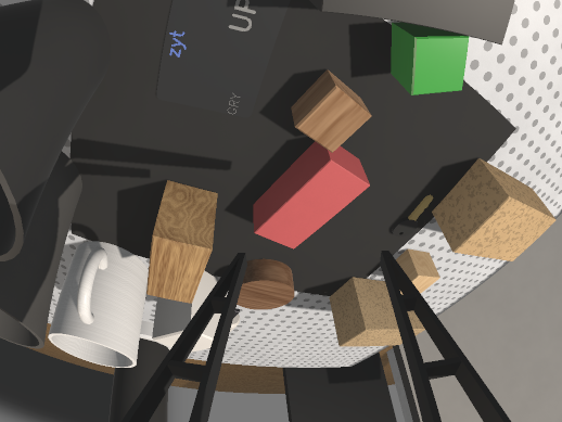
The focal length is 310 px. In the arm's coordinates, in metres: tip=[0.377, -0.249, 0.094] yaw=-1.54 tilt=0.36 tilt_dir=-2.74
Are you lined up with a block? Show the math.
Block: pixel (308, 194)
Going straight down, the gripper lands at: (293, 147)
Offset right in the picture ~ 0.005 m
Offset up in the picture ~ -0.015 m
Picture right, in the arm's axes = (cos(yaw), sin(yaw)) = (cos(-1.54), sin(-1.54)) = (0.031, -1.000)
Picture up, in the arm's axes = (-sin(yaw), cos(yaw)) = (1.000, 0.031)
Move = offset right * picture right + offset up * picture up = 0.005 * (0.031, -1.000) + (-0.015) * (1.000, 0.031) = (-0.015, -0.005) m
New position = tip + move = (0.377, -0.249) + (-0.015, -0.005) = (0.362, -0.254) m
Distance to move = sqrt((-0.015)**2 + (-0.005)**2) = 0.016 m
Lined up (within 0.02 m)? 0.016 < 0.02, so yes
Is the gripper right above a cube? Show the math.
Cube: pixel (428, 59)
Going straight down, the gripper lands at: (293, 147)
Offset right in the picture ~ 0.061 m
Offset up in the picture ~ 0.063 m
Picture right, in the arm's axes = (cos(yaw), sin(yaw)) = (cos(-1.54), sin(-1.54)) = (0.031, -1.000)
Picture up, in the arm's axes = (-sin(yaw), cos(yaw)) = (1.000, 0.031)
Move = offset right * picture right + offset up * picture up = 0.061 * (0.031, -1.000) + 0.063 * (1.000, 0.031) = (0.065, -0.059) m
New position = tip + move = (0.377, -0.249) + (0.065, -0.059) = (0.442, -0.308) m
Distance to move = sqrt(0.065**2 + (-0.059)**2) = 0.088 m
Lined up (within 0.02 m)? 0.088 >= 0.02, so no
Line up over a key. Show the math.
Key: pixel (410, 221)
Going straight down, the gripper lands at: (293, 147)
Offset right in the picture ~ 0.091 m
Offset up in the picture ~ -0.083 m
Picture right, in the arm's axes = (cos(yaw), sin(yaw)) = (cos(-1.54), sin(-1.54)) = (0.031, -1.000)
Picture up, in the arm's axes = (-sin(yaw), cos(yaw)) = (1.000, 0.031)
Move = offset right * picture right + offset up * picture up = 0.091 * (0.031, -1.000) + (-0.083) * (1.000, 0.031) = (-0.080, -0.094) m
New position = tip + move = (0.377, -0.249) + (-0.080, -0.094) = (0.297, -0.343) m
Distance to move = sqrt((-0.080)**2 + (-0.094)**2) = 0.123 m
Already lined up (within 0.02 m)? 0.123 >= 0.02, so no
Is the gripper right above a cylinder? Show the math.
Cylinder: pixel (266, 285)
Going straight down, the gripper lands at: (293, 147)
Offset right in the picture ~ -0.033 m
Offset up in the picture ~ -0.121 m
Picture right, in the arm's axes = (cos(yaw), sin(yaw)) = (cos(-1.54), sin(-1.54)) = (0.031, -1.000)
Picture up, in the arm's axes = (-sin(yaw), cos(yaw)) = (1.000, 0.031)
Move = offset right * picture right + offset up * picture up = -0.033 * (0.031, -1.000) + (-0.121) * (1.000, 0.031) = (-0.122, 0.029) m
New position = tip + move = (0.377, -0.249) + (-0.122, 0.029) = (0.255, -0.220) m
Distance to move = sqrt((-0.122)**2 + 0.029**2) = 0.125 m
Lined up (within 0.02 m)? 0.125 >= 0.02, so no
